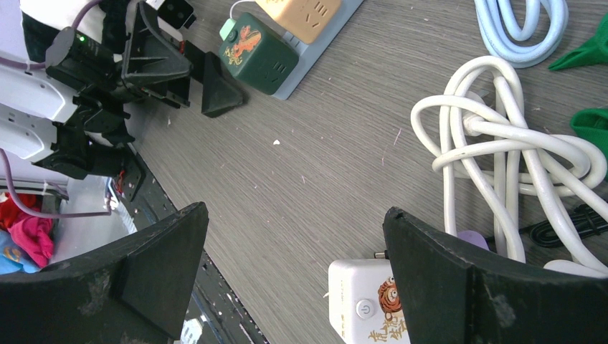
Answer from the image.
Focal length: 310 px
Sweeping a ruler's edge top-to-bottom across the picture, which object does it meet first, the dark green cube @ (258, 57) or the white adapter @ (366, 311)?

The dark green cube

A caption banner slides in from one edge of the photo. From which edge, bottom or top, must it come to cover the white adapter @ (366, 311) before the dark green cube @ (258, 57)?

Bottom

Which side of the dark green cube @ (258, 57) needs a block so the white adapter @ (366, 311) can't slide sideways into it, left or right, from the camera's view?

Right

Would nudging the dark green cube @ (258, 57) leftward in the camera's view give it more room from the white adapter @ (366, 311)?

Yes

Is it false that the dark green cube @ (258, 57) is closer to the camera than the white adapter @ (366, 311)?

Yes

